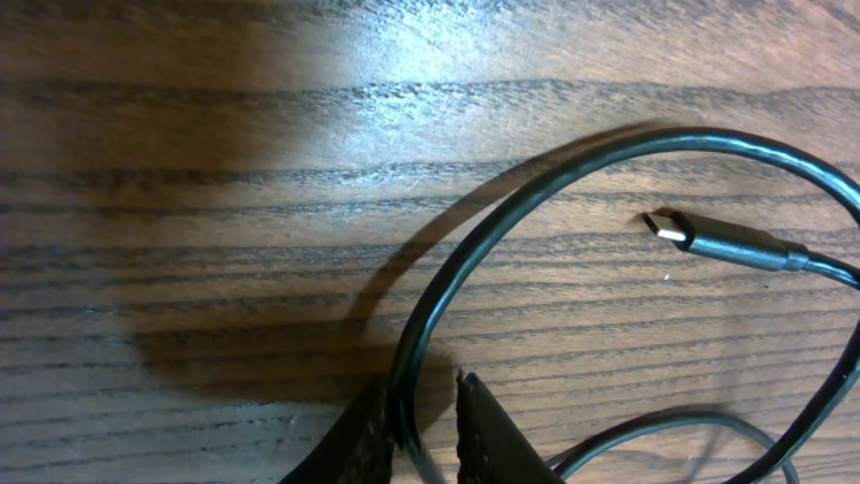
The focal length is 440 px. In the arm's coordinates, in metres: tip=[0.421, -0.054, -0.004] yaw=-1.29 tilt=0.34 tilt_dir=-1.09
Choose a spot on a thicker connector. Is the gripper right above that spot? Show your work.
Thicker connector: pixel (730, 242)
Going straight down, the gripper lands at: (420, 384)
Gap right in the image ≈ 0.080 m
Gap up in the image ≈ 0.028 m
Image right, in the arm's axes = (cos(yaw), sin(yaw)) = (cos(-1.29), sin(-1.29)) = (0.277, -0.961)
Image up, in the arm's axes = (-sin(yaw), cos(yaw)) = (0.961, 0.277)
Move = gap right × image right + gap up × image up = 0.080 × (0.277, -0.961) + 0.028 × (0.961, 0.277) = (0.049, -0.069) m
Target = tip + move = (0.421, -0.054) + (0.049, -0.069) = (0.470, -0.123) m
Length of the move = √(0.049² + (-0.069)²) = 0.085 m
Lined up (within 0.02 m)? 0.085 ≥ 0.02, so no
